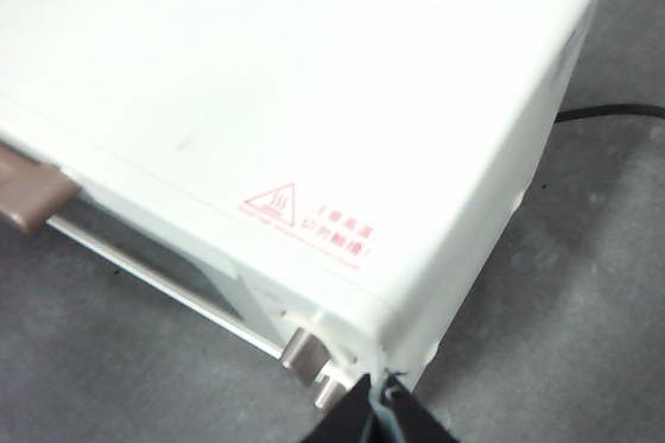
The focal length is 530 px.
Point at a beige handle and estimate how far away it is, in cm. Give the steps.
Position in the image: (31, 189)
Endpoints: (0, 214), (37, 163)
Apparent span = sqrt((37 - 0)^2 + (214 - 163)^2) = 63 px
Physical span: about 2.5 cm
Distance from the camera = focal length * physical span / apparent span = 530 * 2.5 / 63 = 21.0 cm
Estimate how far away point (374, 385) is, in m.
0.120
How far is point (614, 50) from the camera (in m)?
0.481
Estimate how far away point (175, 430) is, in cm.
36.0
